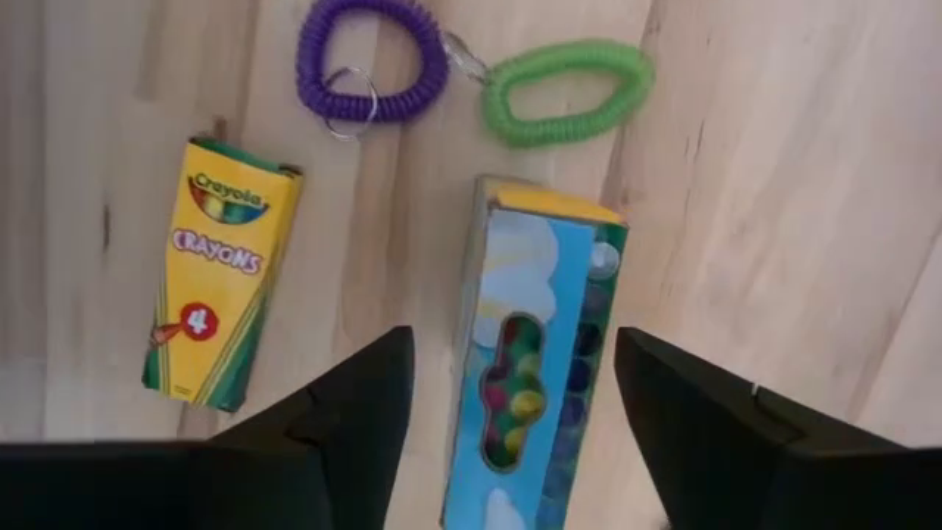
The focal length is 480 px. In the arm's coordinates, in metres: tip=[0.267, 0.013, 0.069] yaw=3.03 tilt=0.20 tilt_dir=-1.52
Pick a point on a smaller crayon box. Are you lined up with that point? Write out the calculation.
Smaller crayon box: at (221, 273)
Going straight down, the gripper lands at: (518, 352)
Offset right in the image ≈ -0.104 m
Offset up in the image ≈ 0.009 m
Image right, in the arm's axes = (cos(yaw), sin(yaw)) = (cos(3.03), sin(3.03)) = (-0.994, 0.111)
Image up, in the arm's axes = (-sin(yaw), cos(yaw)) = (-0.111, -0.994)
Move = offset right × image right + offset up × image up = -0.104 × (-0.994, 0.111) + 0.009 × (-0.111, -0.994) = (0.102, -0.020) m
Goal = tip + move = (0.267, 0.013) + (0.102, -0.020) = (0.369, -0.007) m
Length of the move = √(0.102² + (-0.020)²) = 0.104 m
Lined up (within 0.02 m)? 0.104 ≥ 0.02, so no
